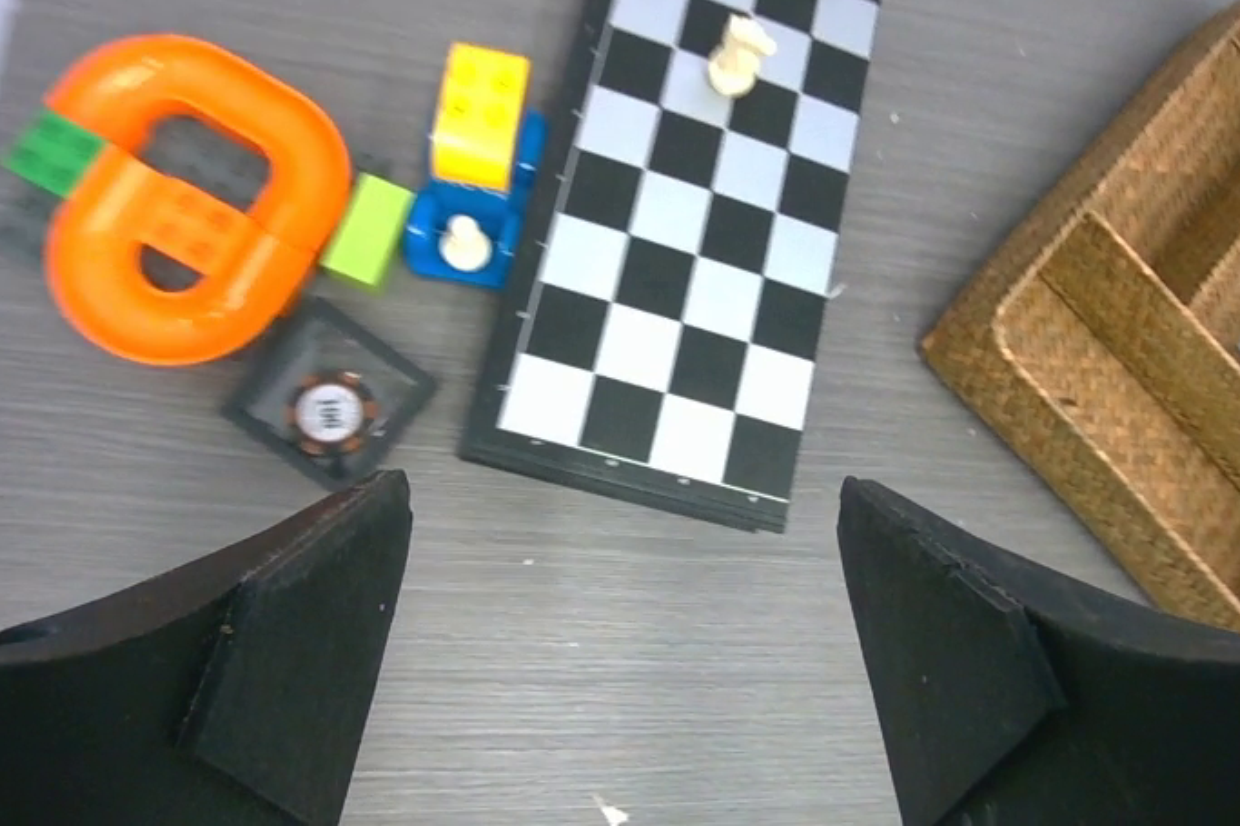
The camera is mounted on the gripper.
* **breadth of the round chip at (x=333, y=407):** 1.6 in
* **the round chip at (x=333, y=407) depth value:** 14.6 in
